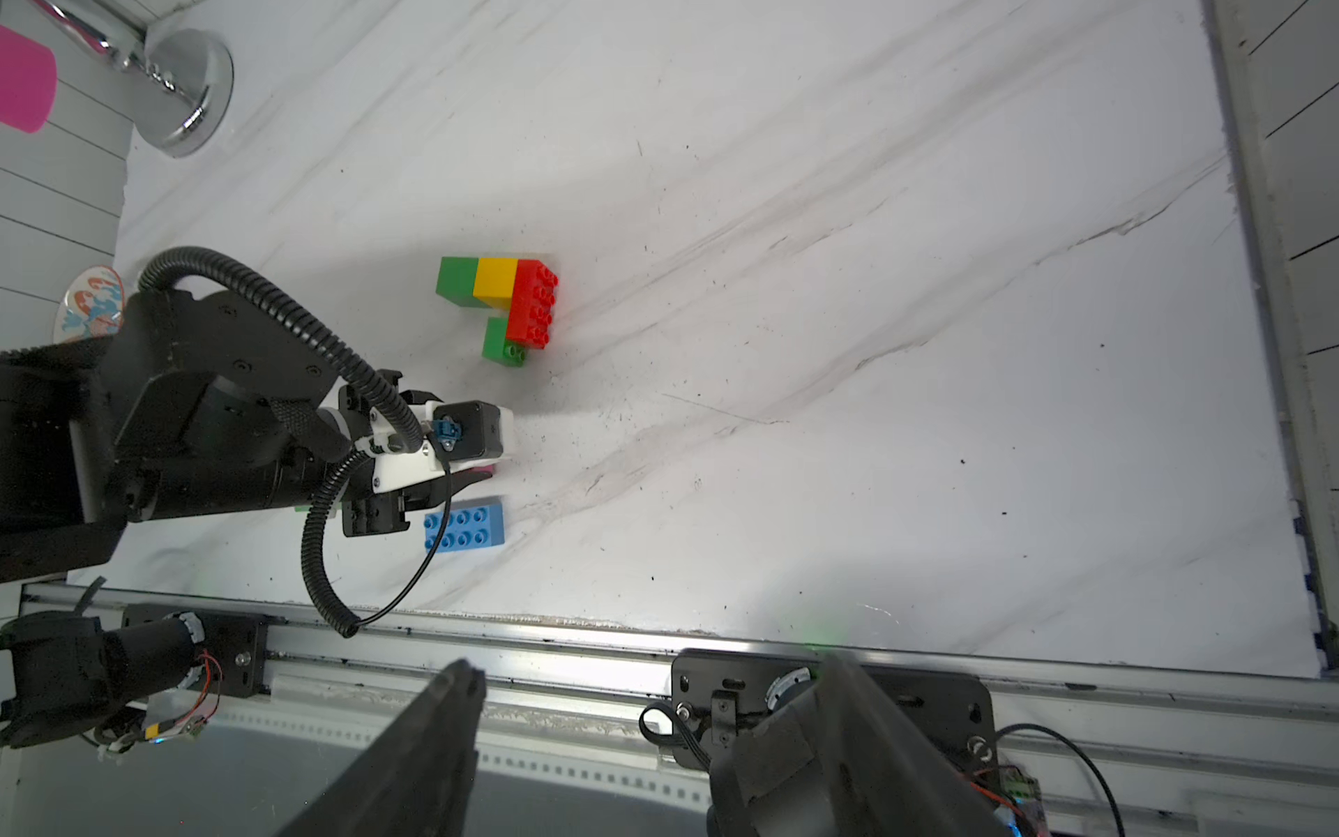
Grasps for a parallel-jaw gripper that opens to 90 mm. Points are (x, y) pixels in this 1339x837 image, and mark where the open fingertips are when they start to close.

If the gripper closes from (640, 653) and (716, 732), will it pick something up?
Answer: Yes

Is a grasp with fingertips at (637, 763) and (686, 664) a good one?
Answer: Yes

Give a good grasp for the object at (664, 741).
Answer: [[634, 702], [695, 707]]

